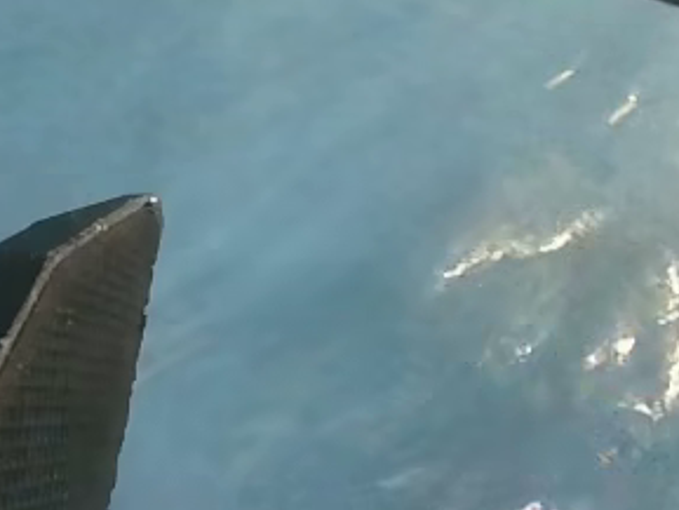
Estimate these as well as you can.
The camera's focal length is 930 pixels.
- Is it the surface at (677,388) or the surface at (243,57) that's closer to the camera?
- The surface at (677,388)
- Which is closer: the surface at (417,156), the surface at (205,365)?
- The surface at (205,365)
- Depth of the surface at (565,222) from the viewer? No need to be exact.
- 28 centimetres
